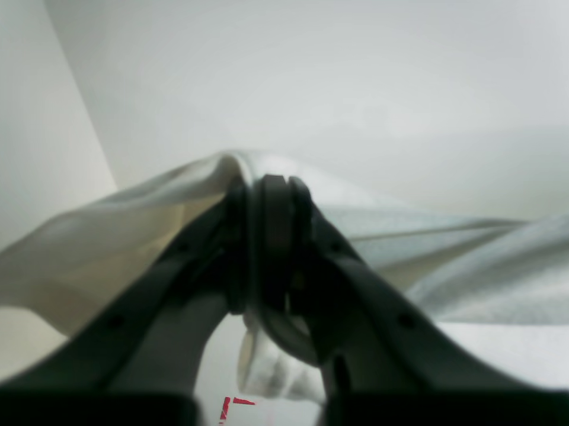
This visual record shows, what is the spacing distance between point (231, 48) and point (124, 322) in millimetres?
413

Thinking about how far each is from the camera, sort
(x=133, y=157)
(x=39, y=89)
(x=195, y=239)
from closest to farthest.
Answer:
(x=195, y=239) < (x=39, y=89) < (x=133, y=157)

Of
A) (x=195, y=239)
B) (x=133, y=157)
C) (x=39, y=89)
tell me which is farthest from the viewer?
(x=133, y=157)

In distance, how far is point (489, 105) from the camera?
42.7 centimetres

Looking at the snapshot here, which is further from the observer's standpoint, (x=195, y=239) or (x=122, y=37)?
(x=122, y=37)

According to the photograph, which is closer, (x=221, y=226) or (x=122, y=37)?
(x=221, y=226)

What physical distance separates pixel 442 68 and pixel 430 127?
0.074 metres

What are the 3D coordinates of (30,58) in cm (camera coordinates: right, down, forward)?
(-30.0, -18.3, 36.0)

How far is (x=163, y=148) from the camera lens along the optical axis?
0.484 m

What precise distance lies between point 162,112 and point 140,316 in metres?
0.450

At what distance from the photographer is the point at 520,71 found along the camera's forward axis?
40.4 cm

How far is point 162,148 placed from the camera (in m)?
0.484

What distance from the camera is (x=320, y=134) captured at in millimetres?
461

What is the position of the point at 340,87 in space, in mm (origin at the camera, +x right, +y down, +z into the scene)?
(71, -162, 423)

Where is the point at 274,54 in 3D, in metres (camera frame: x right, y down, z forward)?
(-0.014, -0.198, 0.404)

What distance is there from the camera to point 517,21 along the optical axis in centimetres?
37.5

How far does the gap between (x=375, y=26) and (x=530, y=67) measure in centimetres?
19.2

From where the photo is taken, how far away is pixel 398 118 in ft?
1.450

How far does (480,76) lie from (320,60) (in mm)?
195

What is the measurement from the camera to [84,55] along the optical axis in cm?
40.9

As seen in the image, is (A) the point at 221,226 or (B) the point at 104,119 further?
(B) the point at 104,119

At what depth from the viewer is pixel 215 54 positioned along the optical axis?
1.335 ft
